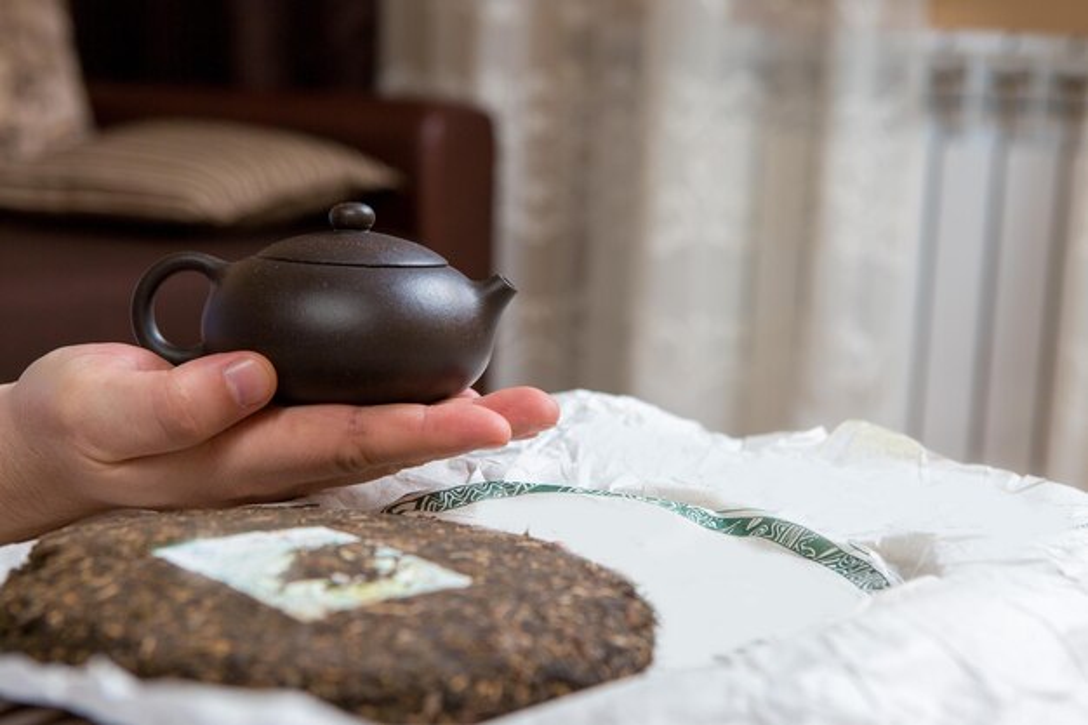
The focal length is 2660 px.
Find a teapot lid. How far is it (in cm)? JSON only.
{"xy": [351, 244], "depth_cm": 90.0}
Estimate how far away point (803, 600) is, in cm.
81.6
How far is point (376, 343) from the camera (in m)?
0.88
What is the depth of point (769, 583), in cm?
82.8
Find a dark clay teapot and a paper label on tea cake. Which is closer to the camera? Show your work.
Dark clay teapot: at (341, 315), depth ~ 87.9 cm
Paper label on tea cake: at (315, 593), depth ~ 74.9 cm
Compare the depths: 74.9 < 87.9
Closer: paper label on tea cake
